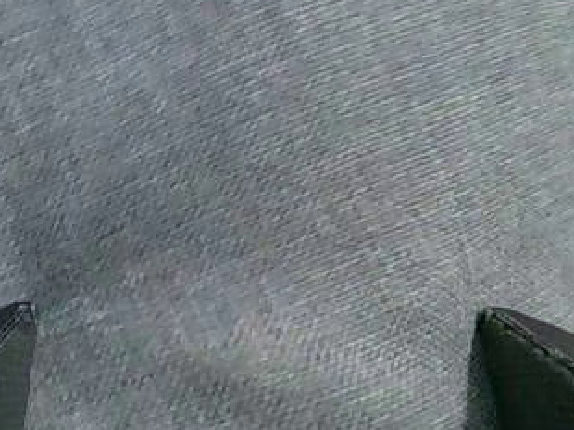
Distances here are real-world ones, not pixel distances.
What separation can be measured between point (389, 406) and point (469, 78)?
0.053 meters

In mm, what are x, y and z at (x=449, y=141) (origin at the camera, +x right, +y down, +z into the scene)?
(25, -11, 119)

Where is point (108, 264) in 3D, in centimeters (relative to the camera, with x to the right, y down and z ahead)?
(-2.6, 0.7, 10.7)

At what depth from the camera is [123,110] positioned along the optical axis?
10.8 centimetres

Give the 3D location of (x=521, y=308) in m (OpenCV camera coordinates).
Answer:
(0.036, 0.015, 0.121)

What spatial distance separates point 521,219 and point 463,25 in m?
0.032

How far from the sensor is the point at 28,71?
106 mm

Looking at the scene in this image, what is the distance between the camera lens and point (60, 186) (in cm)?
10.6

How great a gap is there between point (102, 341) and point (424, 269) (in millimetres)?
48

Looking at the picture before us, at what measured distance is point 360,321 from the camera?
4.28 inches

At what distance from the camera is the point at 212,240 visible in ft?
0.356

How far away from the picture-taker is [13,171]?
0.105 metres

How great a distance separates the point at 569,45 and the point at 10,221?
0.097m

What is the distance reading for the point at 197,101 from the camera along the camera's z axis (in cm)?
10.9

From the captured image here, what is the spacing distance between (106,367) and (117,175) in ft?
0.091

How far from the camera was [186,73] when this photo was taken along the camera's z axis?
110 mm

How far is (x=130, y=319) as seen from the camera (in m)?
0.106

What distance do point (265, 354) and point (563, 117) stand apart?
0.066m
